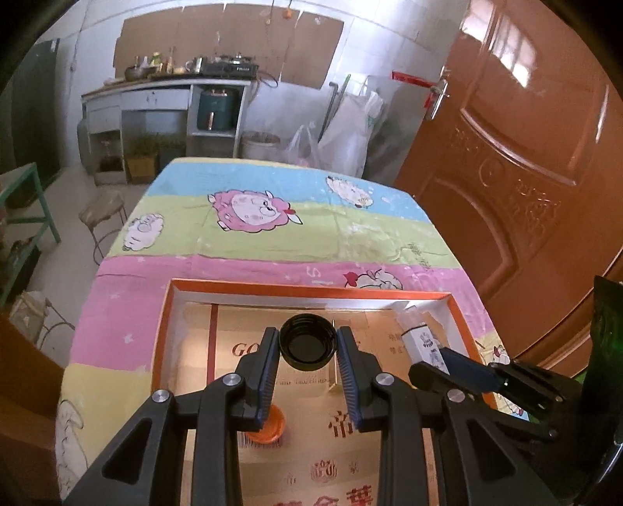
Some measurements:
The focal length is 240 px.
Which object lies further away from the lens, the black cap located at (308, 341) or the orange-rimmed tray located at (312, 290)? The orange-rimmed tray is more distant.
Which object lies further away from the lens, the orange cap located at (273, 426) or the cartoon-sheep tablecloth located at (253, 206)? The cartoon-sheep tablecloth is more distant.
Which object lies further away from the lens, the spot at pixel (412, 317) or the spot at pixel (140, 132)? The spot at pixel (140, 132) is more distant.
Which object lies further away from the lens, the spot at pixel (277, 335) or the spot at pixel (137, 343)? The spot at pixel (137, 343) is more distant.
Which object lies further away from the lens, the spot at pixel (138, 376) or the spot at pixel (411, 255)? The spot at pixel (411, 255) is more distant.
Determine the distance from the cartoon-sheep tablecloth located at (253, 206) to the spot at pixel (411, 255). 24.6 centimetres or so.
Depth of the spot at pixel (378, 463) from the viewer? The camera is 13.9 centimetres from the spot at pixel (378, 463).
Find the real distance, not the image one, between the orange-rimmed tray located at (312, 290) and the orange cap located at (273, 426). It's about 11.7 centimetres.
